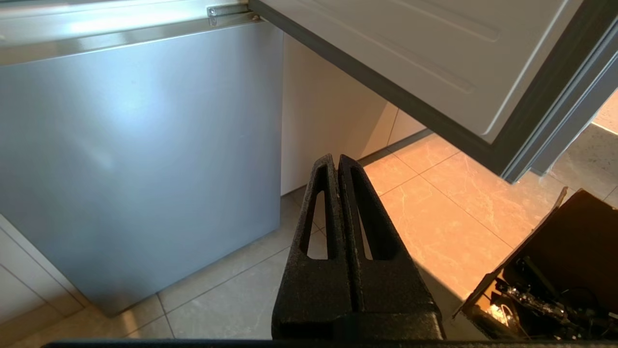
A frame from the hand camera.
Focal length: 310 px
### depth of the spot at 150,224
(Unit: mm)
roughly 789 mm

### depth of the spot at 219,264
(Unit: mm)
roughly 1088 mm

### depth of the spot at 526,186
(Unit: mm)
roughly 1452 mm

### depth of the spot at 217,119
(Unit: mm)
roughly 717 mm

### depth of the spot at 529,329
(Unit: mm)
roughly 947 mm

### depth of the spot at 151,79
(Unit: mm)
roughly 579 mm

